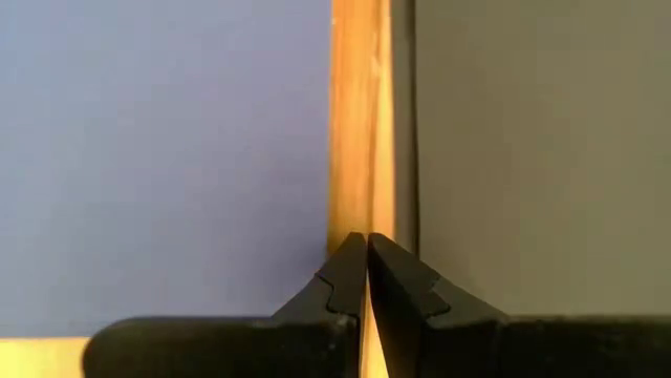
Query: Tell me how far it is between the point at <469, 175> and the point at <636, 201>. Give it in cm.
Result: 7.3 cm
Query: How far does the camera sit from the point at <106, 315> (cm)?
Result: 10.1 cm
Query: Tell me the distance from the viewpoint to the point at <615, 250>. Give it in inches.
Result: 5.2 in
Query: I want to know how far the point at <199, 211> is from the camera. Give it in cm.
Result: 10.5 cm
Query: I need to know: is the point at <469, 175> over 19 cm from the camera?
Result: no
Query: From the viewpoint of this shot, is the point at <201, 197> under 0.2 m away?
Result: yes
